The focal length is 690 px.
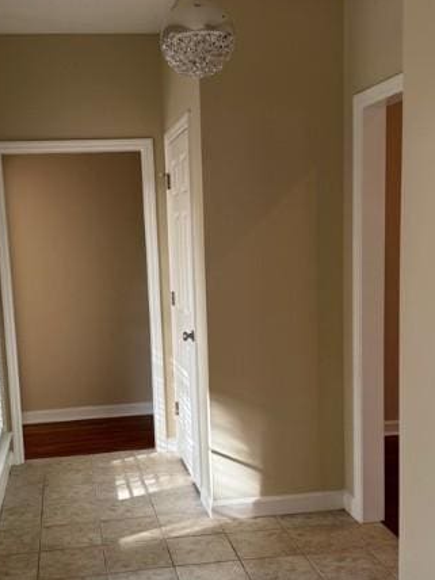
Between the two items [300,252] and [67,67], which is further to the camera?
[67,67]

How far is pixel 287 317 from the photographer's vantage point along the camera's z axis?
3604mm

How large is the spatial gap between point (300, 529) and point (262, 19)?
2.53 metres

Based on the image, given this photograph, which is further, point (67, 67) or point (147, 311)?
point (147, 311)

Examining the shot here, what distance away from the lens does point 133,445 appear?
506 centimetres

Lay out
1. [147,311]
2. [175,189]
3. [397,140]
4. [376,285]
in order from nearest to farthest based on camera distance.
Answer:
1. [376,285]
2. [175,189]
3. [397,140]
4. [147,311]

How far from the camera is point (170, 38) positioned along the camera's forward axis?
8.74ft

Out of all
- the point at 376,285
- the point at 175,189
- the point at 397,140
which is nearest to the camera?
the point at 376,285

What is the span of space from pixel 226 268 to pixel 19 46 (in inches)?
81.6

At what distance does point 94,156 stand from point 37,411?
2.19 m

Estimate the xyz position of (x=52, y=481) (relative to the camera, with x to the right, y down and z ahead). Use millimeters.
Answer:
(-1051, 1221, 4230)

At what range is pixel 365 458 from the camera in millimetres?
3545

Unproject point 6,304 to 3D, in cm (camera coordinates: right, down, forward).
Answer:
(-140, 9, 446)

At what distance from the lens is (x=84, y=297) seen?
578 centimetres

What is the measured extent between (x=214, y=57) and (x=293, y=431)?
1.92m

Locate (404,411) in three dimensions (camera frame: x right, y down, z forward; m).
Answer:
(0.42, 0.28, 1.57)

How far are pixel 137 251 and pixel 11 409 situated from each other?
1.88 metres

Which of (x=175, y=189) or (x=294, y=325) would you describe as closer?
(x=294, y=325)

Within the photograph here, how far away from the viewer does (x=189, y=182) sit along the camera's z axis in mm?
3811

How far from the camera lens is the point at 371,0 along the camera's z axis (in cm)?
328

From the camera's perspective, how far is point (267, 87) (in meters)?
3.51

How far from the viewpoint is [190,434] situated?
13.6 feet

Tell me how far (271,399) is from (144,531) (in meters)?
0.96
